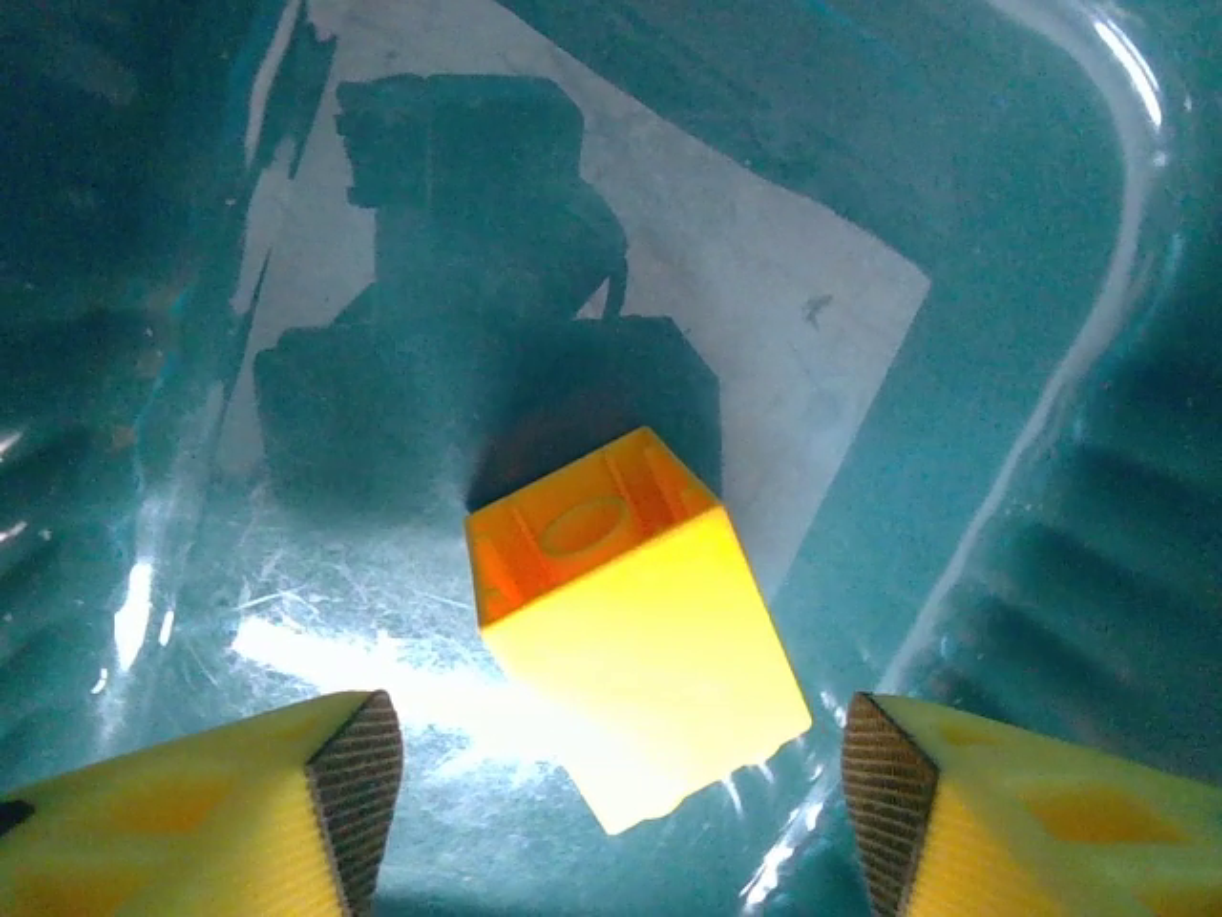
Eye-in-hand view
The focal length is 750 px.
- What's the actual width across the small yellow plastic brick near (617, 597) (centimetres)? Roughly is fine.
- 3 cm
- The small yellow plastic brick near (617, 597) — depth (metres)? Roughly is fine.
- 0.09 m
